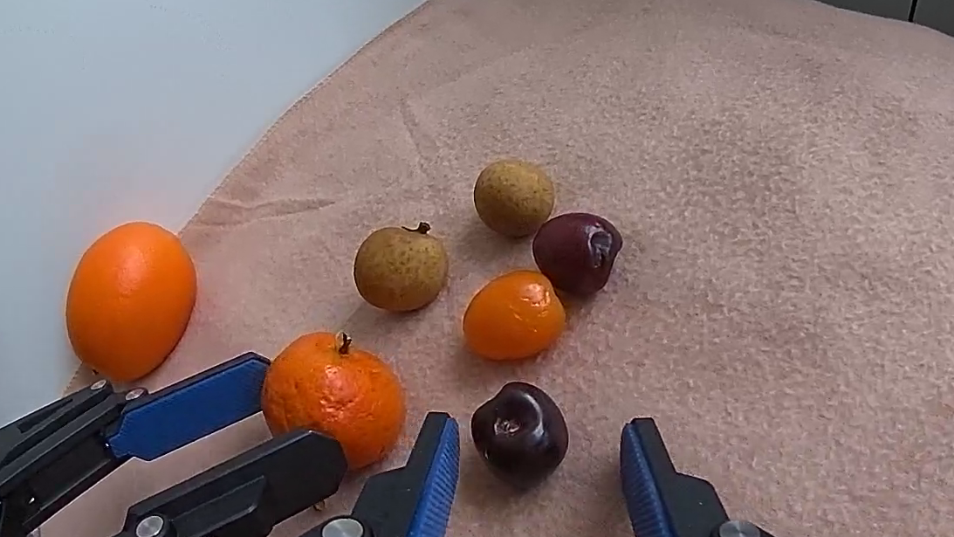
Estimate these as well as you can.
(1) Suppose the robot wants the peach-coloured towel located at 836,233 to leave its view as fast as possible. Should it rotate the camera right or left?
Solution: left
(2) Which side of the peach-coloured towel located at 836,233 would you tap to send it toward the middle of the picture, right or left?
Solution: right
